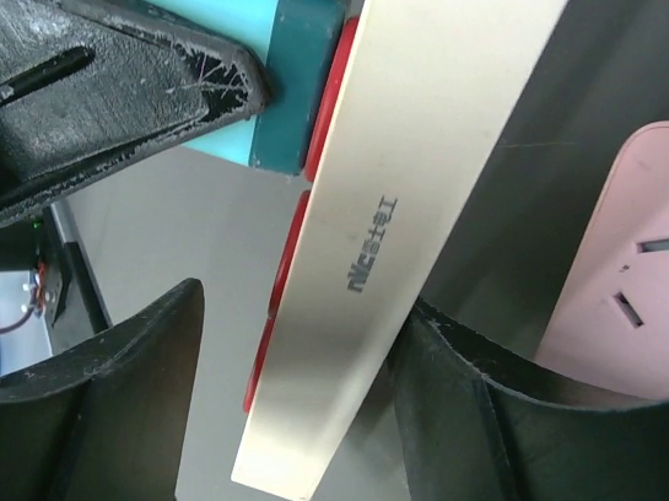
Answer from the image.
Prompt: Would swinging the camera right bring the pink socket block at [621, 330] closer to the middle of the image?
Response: yes

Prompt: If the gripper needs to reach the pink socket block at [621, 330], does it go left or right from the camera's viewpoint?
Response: right

